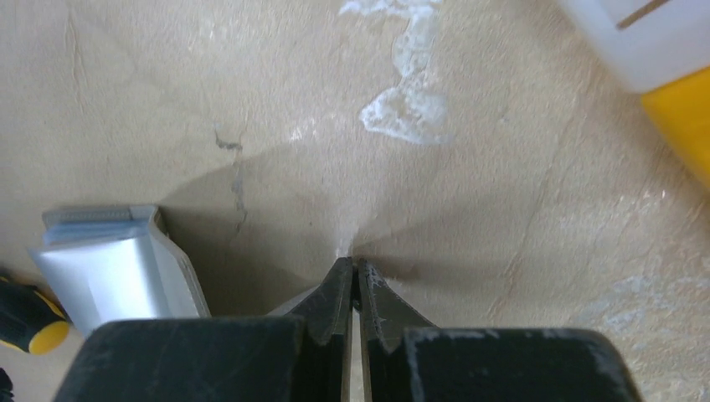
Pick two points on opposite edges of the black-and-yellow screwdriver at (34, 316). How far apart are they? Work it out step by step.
True size ~ 4.2 cm
Opposite edges: (34, 286), (34, 353)
Size in the image = 353 - 286 = 67 px
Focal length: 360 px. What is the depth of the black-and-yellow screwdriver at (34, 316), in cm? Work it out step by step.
Distance from the camera = focal length * true size / size in the image = 360 * 4.2 / 67 = 22.6 cm
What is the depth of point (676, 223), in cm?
11.5
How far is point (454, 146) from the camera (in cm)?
12.7
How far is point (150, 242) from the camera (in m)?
0.17
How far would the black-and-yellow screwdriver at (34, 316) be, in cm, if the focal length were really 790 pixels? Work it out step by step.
Distance from the camera = focal length * true size / size in the image = 790 * 4.2 / 67 = 49.5 cm
